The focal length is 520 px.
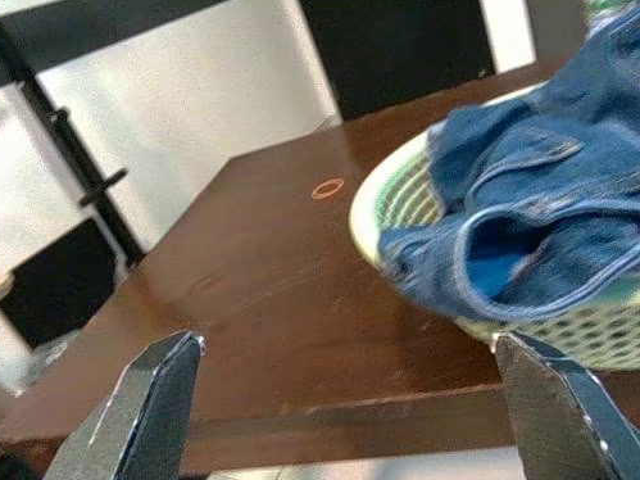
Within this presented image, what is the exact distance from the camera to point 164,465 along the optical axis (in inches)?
3.45

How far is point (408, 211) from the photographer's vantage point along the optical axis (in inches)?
16.52

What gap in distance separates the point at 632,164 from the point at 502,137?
9.3 centimetres

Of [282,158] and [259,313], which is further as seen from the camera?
[282,158]

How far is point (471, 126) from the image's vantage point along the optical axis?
1.416ft

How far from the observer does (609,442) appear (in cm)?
7.5

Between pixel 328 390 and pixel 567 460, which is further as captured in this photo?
pixel 328 390

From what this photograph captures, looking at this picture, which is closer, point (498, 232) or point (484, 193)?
point (498, 232)

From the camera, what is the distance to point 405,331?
0.405 meters

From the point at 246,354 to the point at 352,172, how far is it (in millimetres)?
369

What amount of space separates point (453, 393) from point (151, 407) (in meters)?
0.285

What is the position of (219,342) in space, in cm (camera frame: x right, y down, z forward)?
(-9.2, 9.4, 49.2)

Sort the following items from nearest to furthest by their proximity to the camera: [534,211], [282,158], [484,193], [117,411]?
[117,411] < [534,211] < [484,193] < [282,158]

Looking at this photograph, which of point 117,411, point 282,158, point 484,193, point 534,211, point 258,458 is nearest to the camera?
point 117,411

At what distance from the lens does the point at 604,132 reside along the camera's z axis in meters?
0.344

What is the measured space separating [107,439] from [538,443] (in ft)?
0.236

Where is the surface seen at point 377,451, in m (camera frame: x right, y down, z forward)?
(0.042, 0.153, 0.386)

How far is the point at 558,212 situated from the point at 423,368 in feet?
0.617

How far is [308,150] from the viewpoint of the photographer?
3.053 ft

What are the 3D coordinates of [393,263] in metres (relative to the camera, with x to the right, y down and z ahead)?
(0.036, 0.011, 0.261)

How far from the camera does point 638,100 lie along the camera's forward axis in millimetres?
367

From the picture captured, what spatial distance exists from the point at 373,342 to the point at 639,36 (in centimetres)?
30.0

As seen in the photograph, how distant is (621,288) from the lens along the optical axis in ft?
0.668
